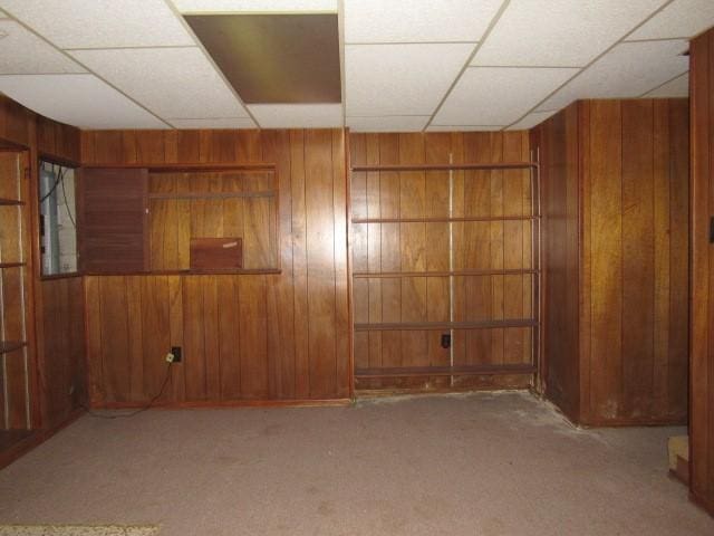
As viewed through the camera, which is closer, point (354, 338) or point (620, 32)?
point (620, 32)

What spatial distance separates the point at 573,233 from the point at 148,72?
8.80ft

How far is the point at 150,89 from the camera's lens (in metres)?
2.48

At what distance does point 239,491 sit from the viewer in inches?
87.2

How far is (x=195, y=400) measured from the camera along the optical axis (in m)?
3.41

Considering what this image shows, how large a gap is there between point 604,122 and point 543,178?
2.16 feet

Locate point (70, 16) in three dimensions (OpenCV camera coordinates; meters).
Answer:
(-1.10, -0.97, 1.70)

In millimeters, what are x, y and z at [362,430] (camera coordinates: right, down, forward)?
(33, 1079, 2936)

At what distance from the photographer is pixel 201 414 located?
326 cm

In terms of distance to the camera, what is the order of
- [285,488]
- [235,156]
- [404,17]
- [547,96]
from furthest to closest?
[235,156] → [547,96] → [285,488] → [404,17]

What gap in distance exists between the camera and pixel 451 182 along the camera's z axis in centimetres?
366

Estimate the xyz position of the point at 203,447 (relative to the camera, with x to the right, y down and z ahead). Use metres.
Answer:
(-0.94, 1.10, 2.72)

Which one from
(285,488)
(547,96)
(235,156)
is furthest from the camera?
(235,156)

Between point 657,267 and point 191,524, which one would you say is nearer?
point 191,524

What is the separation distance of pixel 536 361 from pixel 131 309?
10.5 feet

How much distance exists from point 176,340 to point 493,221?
271cm

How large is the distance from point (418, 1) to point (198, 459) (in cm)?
256

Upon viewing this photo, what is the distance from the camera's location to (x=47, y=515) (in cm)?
206

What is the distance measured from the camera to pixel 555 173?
319 centimetres

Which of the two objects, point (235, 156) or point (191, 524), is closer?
point (191, 524)

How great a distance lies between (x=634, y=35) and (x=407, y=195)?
6.35 ft

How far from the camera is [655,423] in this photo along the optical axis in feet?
9.49

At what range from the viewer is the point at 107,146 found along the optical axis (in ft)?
11.0
